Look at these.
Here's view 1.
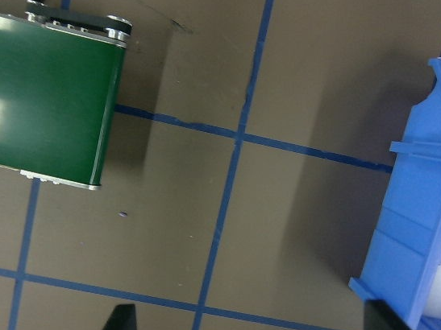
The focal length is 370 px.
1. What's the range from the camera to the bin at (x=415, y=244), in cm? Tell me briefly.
The bin at (x=415, y=244) is at a depth of 39.9 cm.
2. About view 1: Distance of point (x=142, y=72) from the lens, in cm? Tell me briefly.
Point (x=142, y=72) sits 46.7 cm from the camera.
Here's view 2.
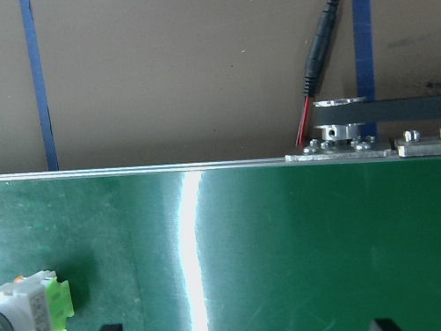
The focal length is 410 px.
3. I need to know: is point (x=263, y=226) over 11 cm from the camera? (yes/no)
Yes
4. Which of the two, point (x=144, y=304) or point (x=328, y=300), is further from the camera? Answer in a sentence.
Of the pair point (x=144, y=304) and point (x=328, y=300), the one farther out is point (x=144, y=304).
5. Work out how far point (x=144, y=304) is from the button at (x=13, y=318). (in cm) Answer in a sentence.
distance from point (x=144, y=304) to the button at (x=13, y=318) is roughly 7.5 cm
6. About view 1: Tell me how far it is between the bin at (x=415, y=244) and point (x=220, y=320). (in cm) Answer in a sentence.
The distance of the bin at (x=415, y=244) from point (x=220, y=320) is about 27.1 cm.
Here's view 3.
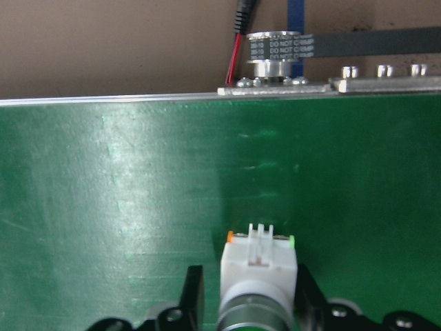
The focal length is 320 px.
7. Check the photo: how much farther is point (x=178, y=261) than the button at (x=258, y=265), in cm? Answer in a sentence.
Along the depth axis, point (x=178, y=261) lies beyond the button at (x=258, y=265) by 3.3 cm.
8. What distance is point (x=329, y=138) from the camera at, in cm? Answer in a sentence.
Seen from the camera, point (x=329, y=138) lies at a depth of 14.2 cm.
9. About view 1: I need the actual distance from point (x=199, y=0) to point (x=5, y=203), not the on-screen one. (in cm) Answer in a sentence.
In the real scene, point (x=199, y=0) and point (x=5, y=203) are separated by 35.5 cm, point to point.
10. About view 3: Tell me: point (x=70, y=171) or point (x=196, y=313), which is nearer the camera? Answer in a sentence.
The nearer to the camera, of point (x=70, y=171) and point (x=196, y=313), is point (x=196, y=313).
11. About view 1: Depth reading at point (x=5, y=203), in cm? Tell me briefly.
The range from the camera to point (x=5, y=203) is 47.6 cm.
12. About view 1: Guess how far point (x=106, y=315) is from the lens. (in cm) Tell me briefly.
From the lens, point (x=106, y=315) is about 50.0 cm away.
